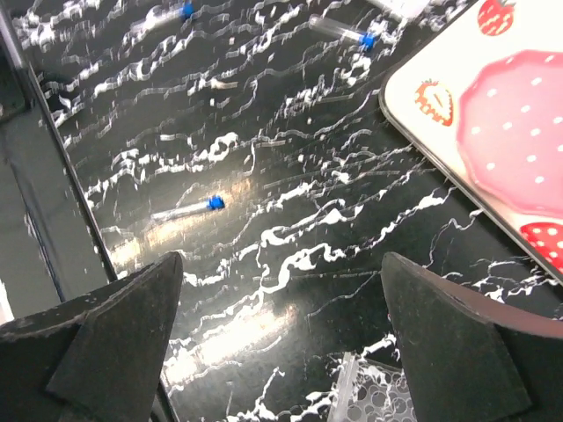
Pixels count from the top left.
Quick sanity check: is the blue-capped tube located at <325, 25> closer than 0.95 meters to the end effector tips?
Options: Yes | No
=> Yes
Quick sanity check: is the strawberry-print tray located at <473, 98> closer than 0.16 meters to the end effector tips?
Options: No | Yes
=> No
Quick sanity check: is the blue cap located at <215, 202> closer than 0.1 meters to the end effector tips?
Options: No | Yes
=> No
